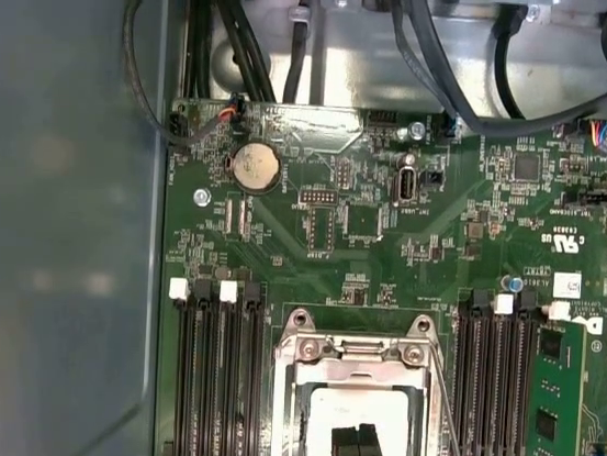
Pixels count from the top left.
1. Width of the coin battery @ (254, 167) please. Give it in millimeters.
21 mm
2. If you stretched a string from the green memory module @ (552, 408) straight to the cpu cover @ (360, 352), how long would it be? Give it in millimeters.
About 83 mm.
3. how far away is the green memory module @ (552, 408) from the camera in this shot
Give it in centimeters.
About 18.0 cm from the camera.
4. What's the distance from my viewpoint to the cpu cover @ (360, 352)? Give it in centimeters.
The camera is 19.1 cm from the cpu cover @ (360, 352).
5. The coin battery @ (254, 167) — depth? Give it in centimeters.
The depth is 18.9 cm.
